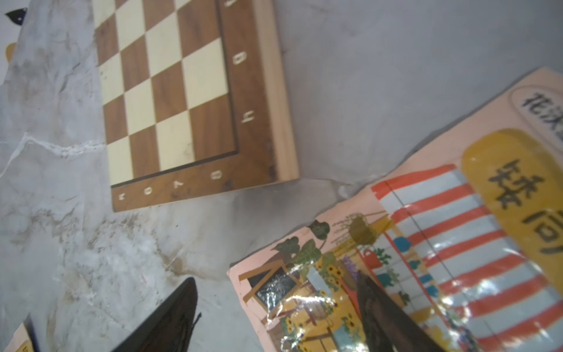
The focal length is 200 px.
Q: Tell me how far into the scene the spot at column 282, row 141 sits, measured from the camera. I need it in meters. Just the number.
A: 0.091
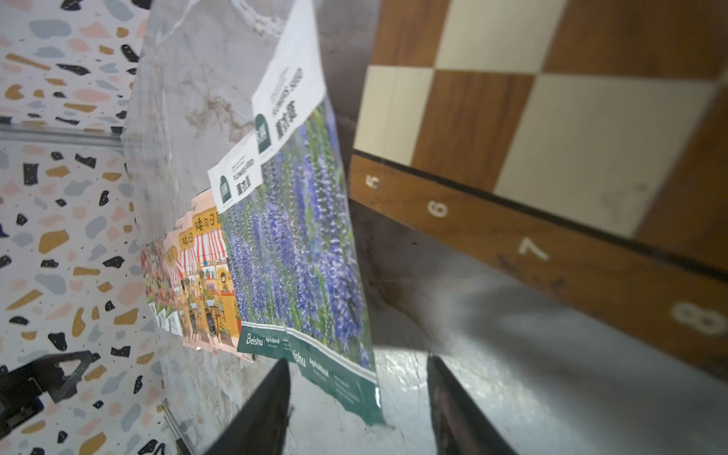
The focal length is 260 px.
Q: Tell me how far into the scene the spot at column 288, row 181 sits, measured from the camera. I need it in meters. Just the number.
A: 0.157
